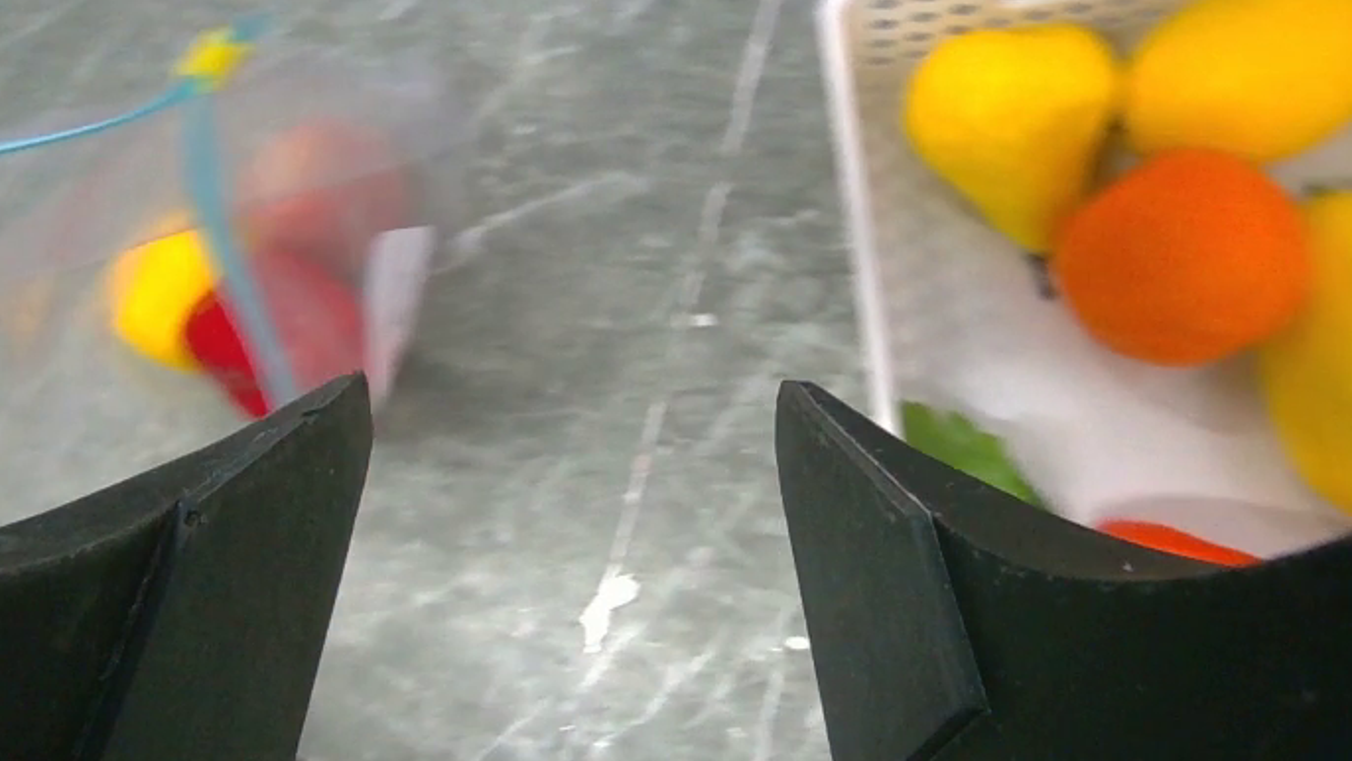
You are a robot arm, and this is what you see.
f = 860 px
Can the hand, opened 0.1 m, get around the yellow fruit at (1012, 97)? yes
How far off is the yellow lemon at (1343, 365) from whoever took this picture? approximately 0.279 m
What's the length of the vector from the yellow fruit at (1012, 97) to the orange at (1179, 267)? approximately 0.079 m
